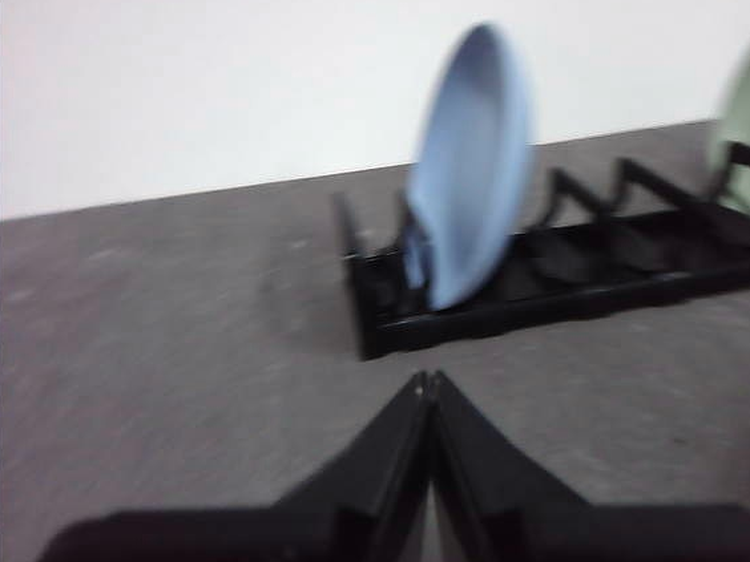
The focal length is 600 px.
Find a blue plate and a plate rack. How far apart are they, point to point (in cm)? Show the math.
Blue plate: pixel (472, 169), depth ≈ 44.8 cm
Plate rack: pixel (579, 275), depth ≈ 43.3 cm
Difference across the image ≈ 10.9 cm
Depth difference = 44.8 - 43.3 = 1.5 cm
Straight-line distance = √(difference across the image² + depth difference²) = √(10.9² + 1.5²) = 11.0 cm
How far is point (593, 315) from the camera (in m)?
0.425
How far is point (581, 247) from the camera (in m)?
0.503
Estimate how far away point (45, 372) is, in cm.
41.2
